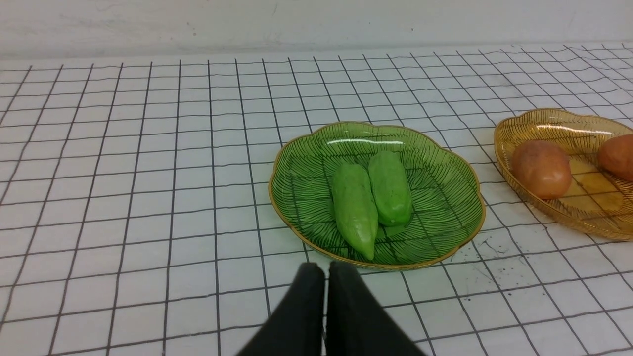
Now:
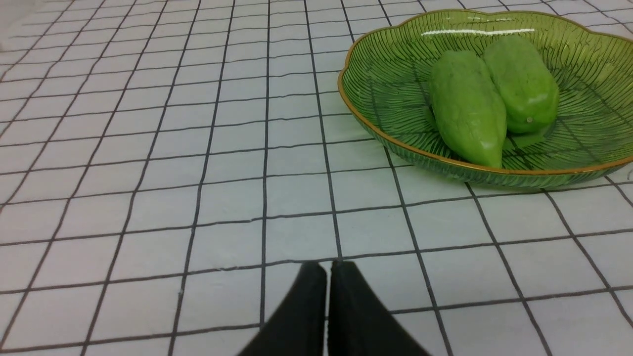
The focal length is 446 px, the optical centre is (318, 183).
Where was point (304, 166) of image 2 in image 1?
[245, 250]
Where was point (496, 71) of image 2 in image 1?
[375, 183]
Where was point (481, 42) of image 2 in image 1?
[370, 146]
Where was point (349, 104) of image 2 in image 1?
[275, 204]
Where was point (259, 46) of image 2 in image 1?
[204, 135]
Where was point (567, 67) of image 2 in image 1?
[427, 167]
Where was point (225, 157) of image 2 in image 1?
[184, 242]
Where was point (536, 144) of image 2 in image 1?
[398, 233]
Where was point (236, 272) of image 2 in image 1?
[200, 336]
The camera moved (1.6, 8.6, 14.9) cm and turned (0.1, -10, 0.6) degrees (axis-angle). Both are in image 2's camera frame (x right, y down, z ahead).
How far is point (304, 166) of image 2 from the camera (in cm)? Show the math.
Same point in image 1: (245, 250)
Lens distortion: small
With the camera's turn undone = (245, 250) rotated by (-0.1, 10, -0.6) degrees = (324, 250)
Parallax in y = 250 - 166 = 84 px
Pixels from centre = 250 - 183 = 67 px
Depth = (focal length * move down - pixels from centre * move ahead) / parallax = (446 * 8.6 - 67 * 14.9) / 84 = (3835.6 - 998.3) / 84 = 2837.3 / 84 = 33.8 cm
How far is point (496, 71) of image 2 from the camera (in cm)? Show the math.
Same point in image 1: (375, 183)
Lens distortion: small
With the camera's turn undone = (375, 183) rotated by (-0.1, 10, -0.6) degrees = (457, 183)
Parallax in y = 183 - 71 = 112 px
Pixels from centre = 183 - 183 = 0 px
Depth = (focal length * move down - pixels from centre * move ahead) / parallax = (446 * 8.6 - 0 * 14.9) / 112 = (3835.6 - 0) / 112 = 3835.6 / 112 = 34.2 cm
